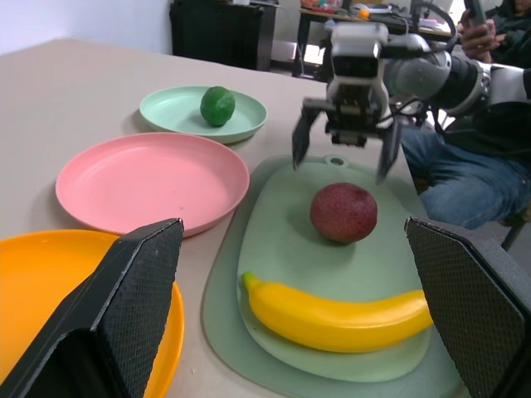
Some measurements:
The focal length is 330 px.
* **the green fruit aperture needed:** 0.05 m
* **line length the banana at (316,322) to the green fruit at (218,103):** 0.37 m
* **nearest pick (the green fruit, the banana):** the banana
